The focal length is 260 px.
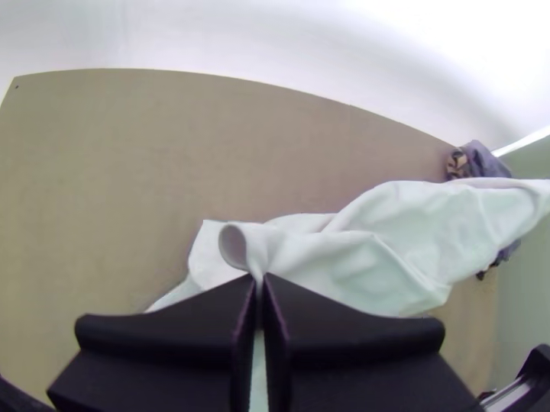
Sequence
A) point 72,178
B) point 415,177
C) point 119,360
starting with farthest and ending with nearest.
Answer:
point 415,177
point 72,178
point 119,360

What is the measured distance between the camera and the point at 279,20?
32.9 centimetres

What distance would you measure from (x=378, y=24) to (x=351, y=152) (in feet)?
0.76

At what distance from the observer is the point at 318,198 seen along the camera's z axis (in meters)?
0.38

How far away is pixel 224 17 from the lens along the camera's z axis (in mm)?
315

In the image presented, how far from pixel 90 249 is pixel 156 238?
8.8 cm

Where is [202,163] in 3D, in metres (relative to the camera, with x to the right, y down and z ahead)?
(-0.096, -0.056, 0.335)

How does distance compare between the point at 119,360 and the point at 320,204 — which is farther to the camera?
the point at 320,204

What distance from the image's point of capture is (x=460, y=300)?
1.522 ft

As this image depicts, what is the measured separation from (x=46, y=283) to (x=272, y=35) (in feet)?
1.58

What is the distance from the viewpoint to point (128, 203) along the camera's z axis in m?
0.29

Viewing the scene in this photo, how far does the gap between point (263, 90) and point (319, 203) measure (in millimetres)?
202

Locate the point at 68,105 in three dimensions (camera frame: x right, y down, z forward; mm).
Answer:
(-303, -153, 280)

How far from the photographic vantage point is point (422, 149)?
20.22 inches

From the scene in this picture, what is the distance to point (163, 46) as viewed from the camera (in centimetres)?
34.4

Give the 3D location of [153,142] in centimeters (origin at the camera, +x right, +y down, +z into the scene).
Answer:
(-16.0, -8.6, 31.8)

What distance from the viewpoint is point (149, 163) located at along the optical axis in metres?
0.31

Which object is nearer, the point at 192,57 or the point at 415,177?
the point at 192,57

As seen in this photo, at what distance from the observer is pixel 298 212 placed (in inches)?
14.35

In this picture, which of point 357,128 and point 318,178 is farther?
point 357,128

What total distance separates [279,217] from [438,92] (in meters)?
0.49

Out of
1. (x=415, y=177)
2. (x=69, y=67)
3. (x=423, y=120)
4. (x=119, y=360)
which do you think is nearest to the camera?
(x=119, y=360)

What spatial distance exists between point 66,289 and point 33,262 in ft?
0.20
